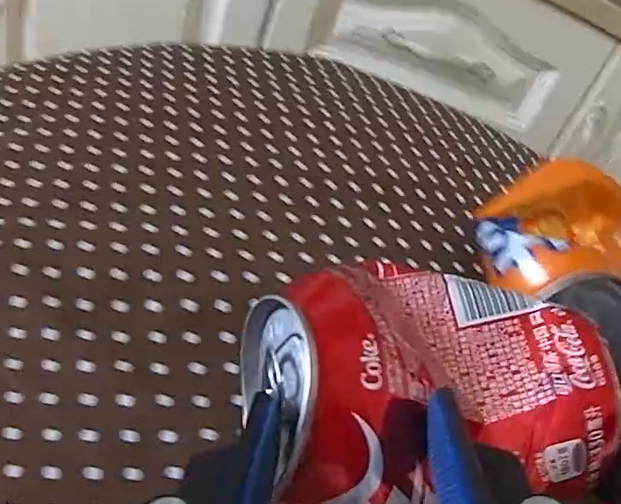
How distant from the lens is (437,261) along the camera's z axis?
235mm

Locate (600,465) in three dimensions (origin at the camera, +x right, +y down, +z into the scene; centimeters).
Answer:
(8.0, 5.9, 12.8)

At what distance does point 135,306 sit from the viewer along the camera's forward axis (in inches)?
6.91

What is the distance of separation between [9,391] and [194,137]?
145 mm

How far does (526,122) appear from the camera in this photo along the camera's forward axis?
644 millimetres

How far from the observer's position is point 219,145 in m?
0.247

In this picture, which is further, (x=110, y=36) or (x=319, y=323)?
(x=110, y=36)

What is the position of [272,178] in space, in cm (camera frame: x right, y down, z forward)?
(-1.7, -3.2, 24.1)

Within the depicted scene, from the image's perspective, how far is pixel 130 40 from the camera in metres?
0.621

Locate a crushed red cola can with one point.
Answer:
(508, 379)

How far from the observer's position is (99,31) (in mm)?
612

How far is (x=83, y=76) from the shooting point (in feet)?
0.843

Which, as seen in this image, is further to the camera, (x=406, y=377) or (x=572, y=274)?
(x=572, y=274)

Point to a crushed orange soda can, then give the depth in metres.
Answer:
(569, 235), 0.200 metres

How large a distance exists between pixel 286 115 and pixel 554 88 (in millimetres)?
468

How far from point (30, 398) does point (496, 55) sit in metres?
0.602

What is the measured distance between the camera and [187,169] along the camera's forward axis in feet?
0.752

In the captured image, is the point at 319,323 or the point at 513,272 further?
the point at 513,272

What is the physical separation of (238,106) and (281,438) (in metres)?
0.200
